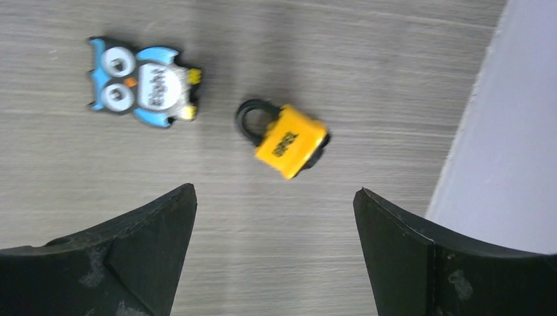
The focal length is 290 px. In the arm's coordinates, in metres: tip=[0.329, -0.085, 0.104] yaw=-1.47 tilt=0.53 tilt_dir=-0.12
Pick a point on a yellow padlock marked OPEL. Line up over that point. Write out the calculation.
Yellow padlock marked OPEL: at (293, 141)
Spot straight below the gripper: (264, 148)
Gap right in the image ≈ 0.021 m
Gap up in the image ≈ 0.006 m
Image right, in the arm's axes = (cos(yaw), sin(yaw)) = (cos(-1.47), sin(-1.47)) = (0.101, -0.995)
Image up, in the arm's axes = (-sin(yaw), cos(yaw)) = (0.995, 0.101)
Move = gap right × image right + gap up × image up = 0.021 × (0.101, -0.995) + 0.006 × (0.995, 0.101) = (0.008, -0.020) m
Goal = tip + move = (0.329, -0.085) + (0.008, -0.020) = (0.337, -0.105) m
Distance to move = √(0.008² + (-0.020)²) = 0.022 m
Lined up before the move (within 0.02 m)? 0.022 ≥ 0.02, so no
